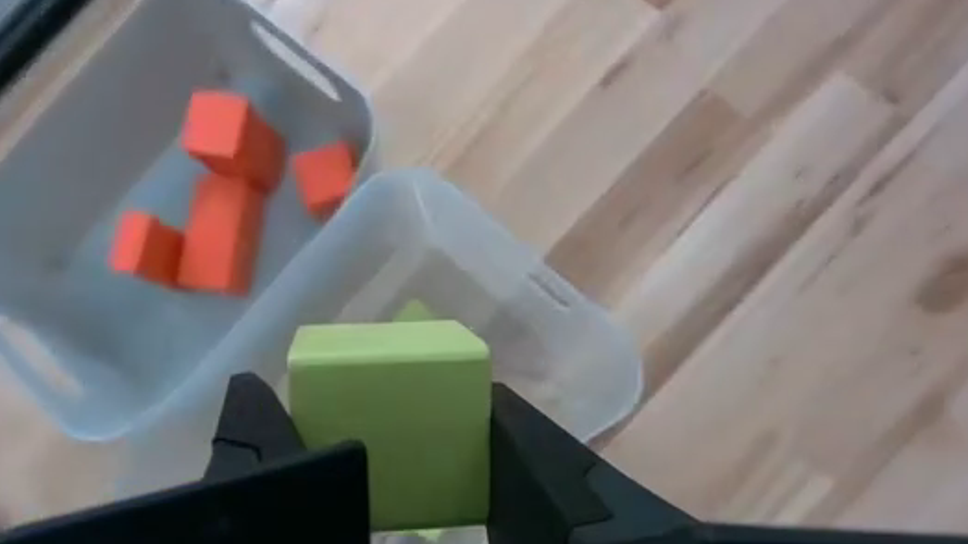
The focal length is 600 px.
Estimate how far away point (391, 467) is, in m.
0.093
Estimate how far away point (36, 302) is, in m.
0.337
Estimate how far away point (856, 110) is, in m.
0.307
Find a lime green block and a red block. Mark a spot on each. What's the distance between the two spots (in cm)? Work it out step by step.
Lime green block: at (389, 380), depth ≈ 9.1 cm
Red block: at (234, 141), depth ≈ 28.7 cm
Difference across the image ≈ 12.1 cm
Depth difference = 28.7 - 9.1 = 19.6 cm
Total distance = √(difference across the image² + depth difference²) = √(12.1² + 19.6²) = 23.0 cm
